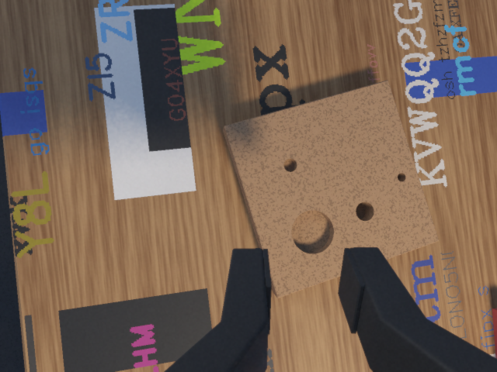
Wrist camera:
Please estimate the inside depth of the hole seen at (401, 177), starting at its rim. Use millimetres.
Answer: 6
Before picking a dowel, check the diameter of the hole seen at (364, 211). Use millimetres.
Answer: 10
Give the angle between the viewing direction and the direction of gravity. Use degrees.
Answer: 8
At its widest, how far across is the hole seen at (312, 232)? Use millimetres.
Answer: 22
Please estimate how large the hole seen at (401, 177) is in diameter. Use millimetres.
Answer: 5
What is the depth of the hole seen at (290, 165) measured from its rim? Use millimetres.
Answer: 4
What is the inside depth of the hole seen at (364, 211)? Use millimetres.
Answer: 10
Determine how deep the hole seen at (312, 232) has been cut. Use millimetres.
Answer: 6
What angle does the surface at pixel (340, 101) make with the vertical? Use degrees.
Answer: 90
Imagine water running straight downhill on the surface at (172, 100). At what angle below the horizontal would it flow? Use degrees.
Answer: 0
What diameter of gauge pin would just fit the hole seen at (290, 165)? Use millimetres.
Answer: 7
